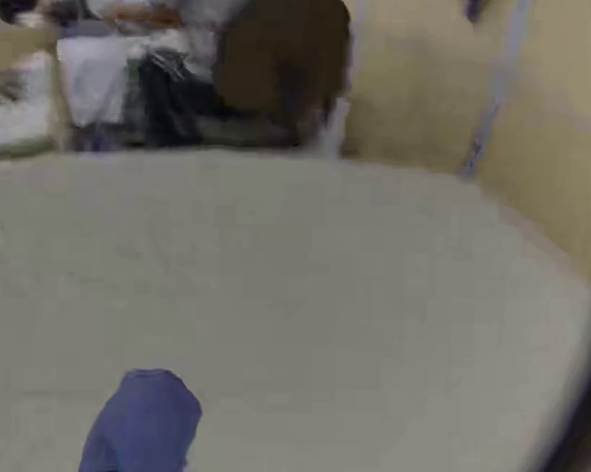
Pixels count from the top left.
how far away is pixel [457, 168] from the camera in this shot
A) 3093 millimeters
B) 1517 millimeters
B)
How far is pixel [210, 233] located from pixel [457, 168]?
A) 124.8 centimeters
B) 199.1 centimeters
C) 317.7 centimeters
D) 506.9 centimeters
A)
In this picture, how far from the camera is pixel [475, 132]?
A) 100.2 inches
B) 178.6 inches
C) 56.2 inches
C)
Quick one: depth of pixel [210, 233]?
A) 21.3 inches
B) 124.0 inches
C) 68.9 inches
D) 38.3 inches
A)
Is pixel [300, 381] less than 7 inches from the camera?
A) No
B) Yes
A)
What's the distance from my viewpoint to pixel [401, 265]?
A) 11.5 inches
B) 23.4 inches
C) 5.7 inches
B)
